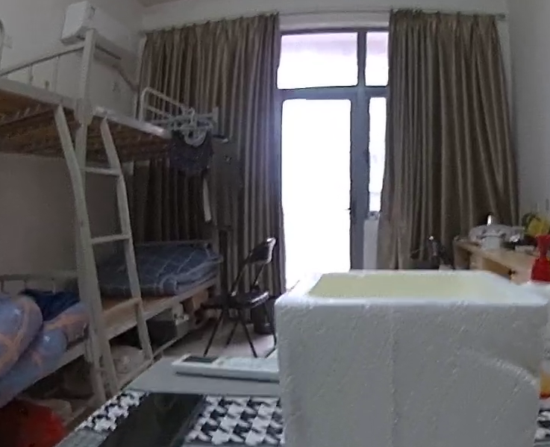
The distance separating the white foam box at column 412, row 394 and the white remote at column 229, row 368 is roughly 0.36 metres.
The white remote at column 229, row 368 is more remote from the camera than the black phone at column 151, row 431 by 0.17 metres.
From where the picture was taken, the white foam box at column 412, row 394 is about 0.26 metres away.
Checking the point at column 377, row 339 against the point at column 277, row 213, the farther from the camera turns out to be the point at column 277, row 213.
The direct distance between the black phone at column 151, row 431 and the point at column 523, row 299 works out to 0.36 metres.
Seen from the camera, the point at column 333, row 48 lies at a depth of 3.93 metres.
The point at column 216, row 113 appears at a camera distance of 3.86 metres.
